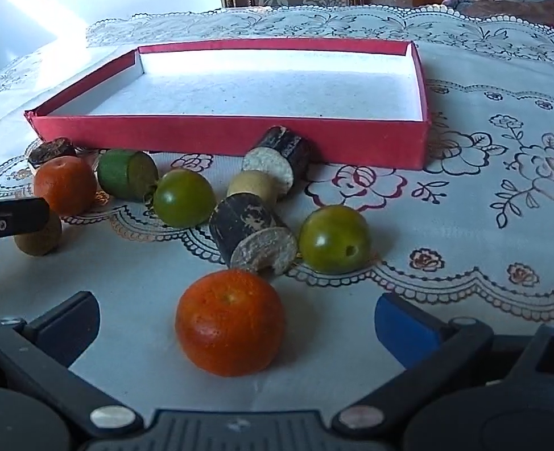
Operator: The surface at 178,112 — depth?
Robot: 36 cm.
Operator: The surface at 183,141 — depth?
Robot: 29 cm.
Operator: The surface at 466,416 — depth?
Robot: 6 cm.
Operator: The surface at 283,266 — depth?
Robot: 20 cm.
Operator: The surface at 282,258 — depth?
Robot: 20 cm.
Operator: The surface at 351,213 — depth?
Robot: 19 cm.
